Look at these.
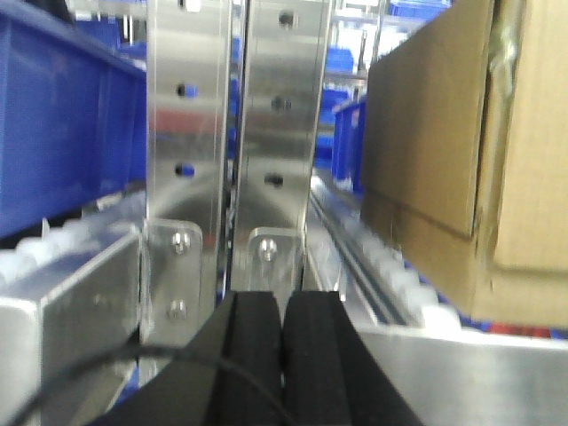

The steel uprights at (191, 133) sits 0.280 m from the camera.
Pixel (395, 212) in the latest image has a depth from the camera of 0.364 m.
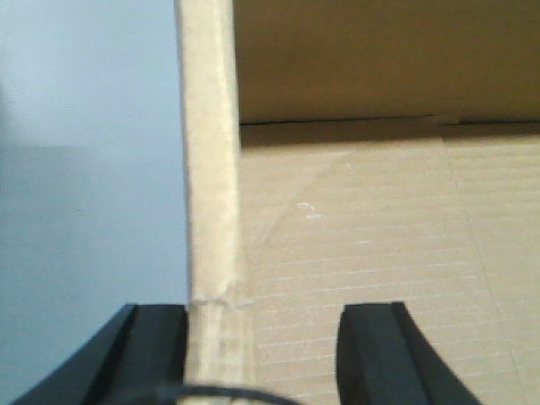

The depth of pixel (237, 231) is 0.113 m.
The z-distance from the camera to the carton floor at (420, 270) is 0.317 m.
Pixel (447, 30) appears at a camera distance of 0.264 m.
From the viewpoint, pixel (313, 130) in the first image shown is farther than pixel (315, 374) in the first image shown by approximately 0.203 m.
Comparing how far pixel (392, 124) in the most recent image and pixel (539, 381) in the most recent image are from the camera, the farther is pixel (392, 124) in the most recent image.
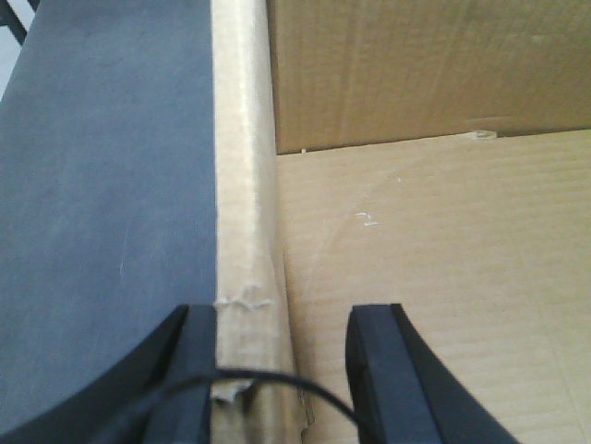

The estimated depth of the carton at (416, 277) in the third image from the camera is 0.284 m.
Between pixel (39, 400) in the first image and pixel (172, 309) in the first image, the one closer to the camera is pixel (39, 400) in the first image.
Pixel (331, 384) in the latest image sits 0.252 m from the camera.
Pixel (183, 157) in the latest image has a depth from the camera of 0.587 m.
